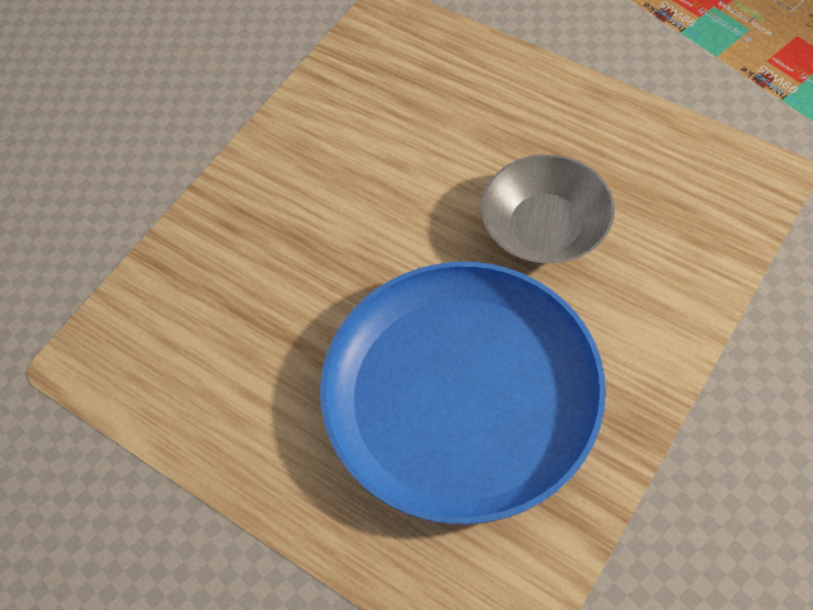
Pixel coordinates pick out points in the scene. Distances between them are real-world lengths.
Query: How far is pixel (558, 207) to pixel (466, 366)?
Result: 12.9 centimetres
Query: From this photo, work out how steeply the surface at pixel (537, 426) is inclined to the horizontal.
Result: 0°
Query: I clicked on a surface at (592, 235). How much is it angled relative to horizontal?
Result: 45°
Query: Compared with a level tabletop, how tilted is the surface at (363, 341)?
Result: 31°
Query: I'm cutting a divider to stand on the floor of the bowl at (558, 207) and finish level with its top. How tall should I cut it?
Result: 1.8 centimetres
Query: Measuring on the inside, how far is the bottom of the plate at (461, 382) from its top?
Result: 1.6 centimetres
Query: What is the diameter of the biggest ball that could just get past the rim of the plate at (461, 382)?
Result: 15.8 centimetres
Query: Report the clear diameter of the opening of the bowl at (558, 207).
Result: 8.0 centimetres
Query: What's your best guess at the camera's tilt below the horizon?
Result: 61°
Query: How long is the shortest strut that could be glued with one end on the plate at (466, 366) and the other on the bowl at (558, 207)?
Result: 0.9 centimetres
